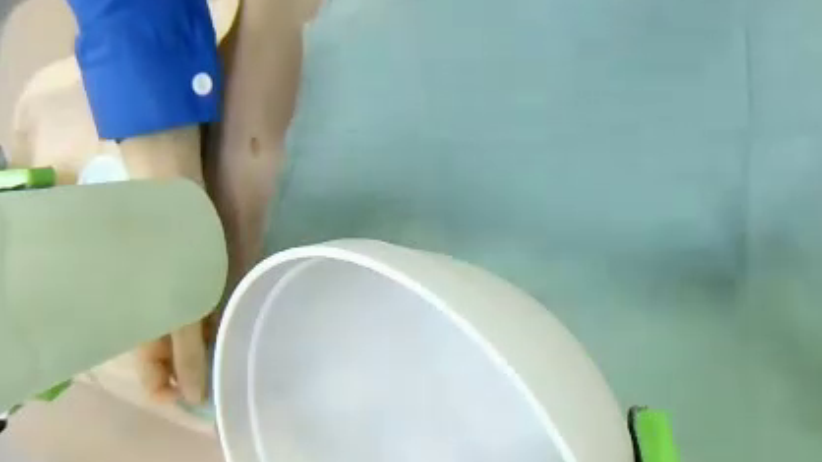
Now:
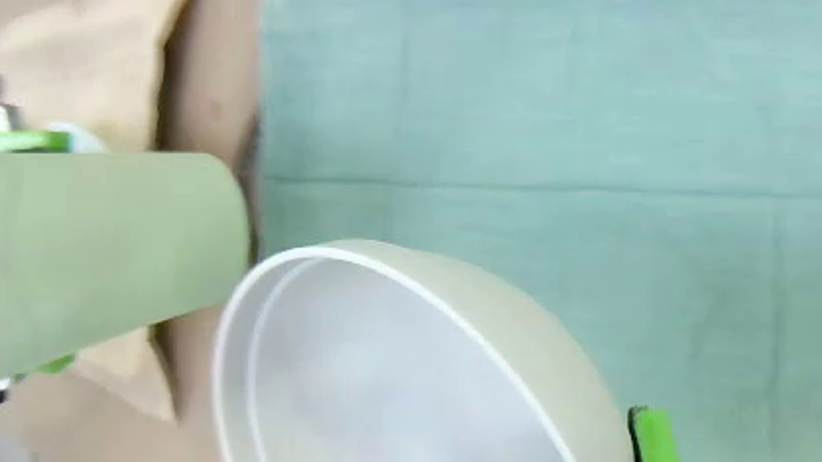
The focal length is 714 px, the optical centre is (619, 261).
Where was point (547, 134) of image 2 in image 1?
[559, 158]
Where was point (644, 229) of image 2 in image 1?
[644, 235]
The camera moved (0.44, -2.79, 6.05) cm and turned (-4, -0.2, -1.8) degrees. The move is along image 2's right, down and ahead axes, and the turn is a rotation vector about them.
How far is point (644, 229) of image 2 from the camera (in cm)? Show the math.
In image 1: (644, 235)
Lens distortion: small
Without the rotation = (644, 235) rotated by (4, 0.2, 1.8) degrees = (648, 186)
Shift in y = 186 - 229 = -43 px
Pixels from centre = 186 - 261 = -75 px
Depth = (focal length × move down - pixels from centre × move ahead) / shift = (714 × (-2.79) - (-75) × 6.05) / (-43) = (-1992.06 - (-453.75)) / (-43) = -1538.31 / (-43) = 35.8 cm
